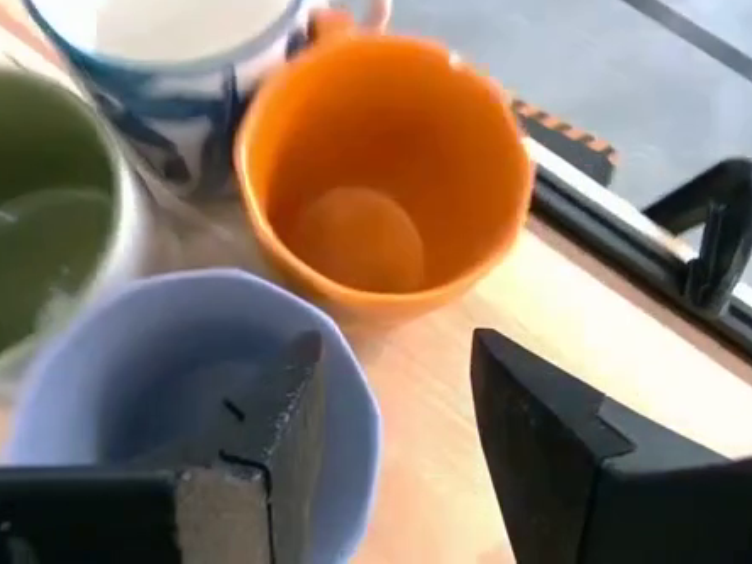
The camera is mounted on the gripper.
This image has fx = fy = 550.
From the jaws, the white blue-rimmed mug located at <173, 100> is off to the left as seen in the photo.
To reach the horizontal middle of the picture, the glossy blue-and-white patterned mug located at <173, 27> must slide right.
In this photo, the way the orange mug located at <383, 166> must go, left or right, to reach the white blue-rimmed mug located at <173, 100> is left.
For the pale blue-grey ceramic mug located at <183, 334> versus the white blue-rimmed mug located at <173, 100> in the camera frame, the vertical direction is down.
